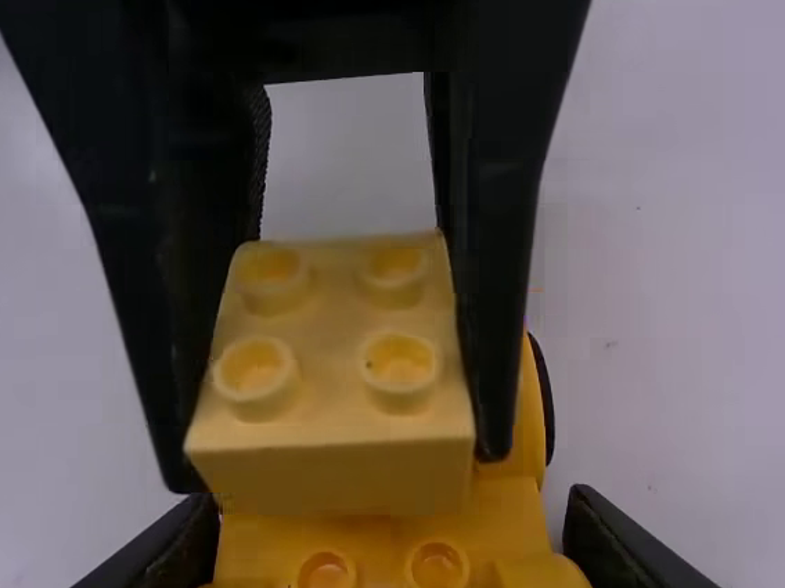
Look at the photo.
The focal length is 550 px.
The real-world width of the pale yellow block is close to 1.3 in.
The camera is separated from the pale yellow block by 2.6 in.
